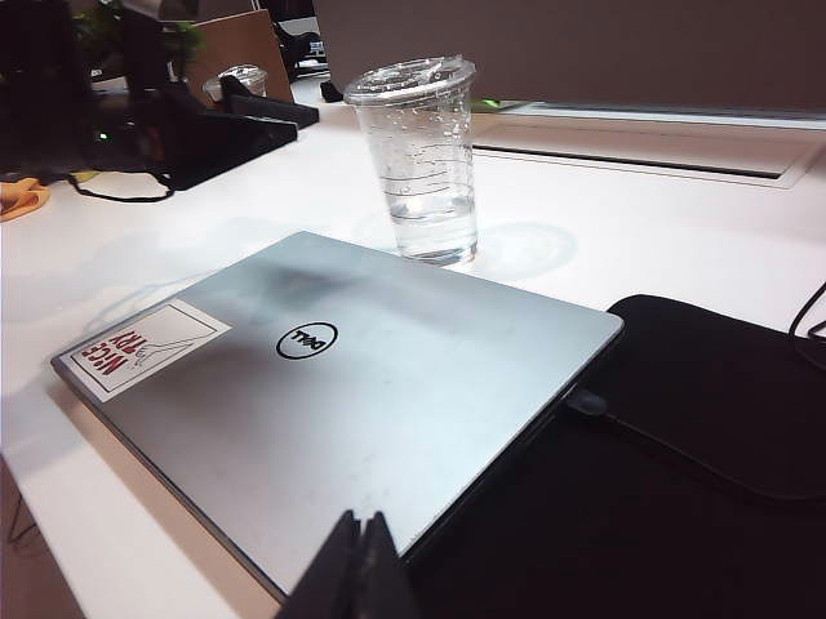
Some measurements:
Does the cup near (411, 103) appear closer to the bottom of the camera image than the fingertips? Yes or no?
No.

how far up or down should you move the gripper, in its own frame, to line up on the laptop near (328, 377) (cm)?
It's 13.0 centimeters down in the gripper's frame.

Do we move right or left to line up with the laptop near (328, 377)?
Left!

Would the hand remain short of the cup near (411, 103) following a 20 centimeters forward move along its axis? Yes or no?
Yes

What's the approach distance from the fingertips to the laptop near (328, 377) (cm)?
That'd be 20.5 centimeters.

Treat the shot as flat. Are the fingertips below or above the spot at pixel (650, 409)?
The fingertips appear below the spot at pixel (650, 409) in the shot.

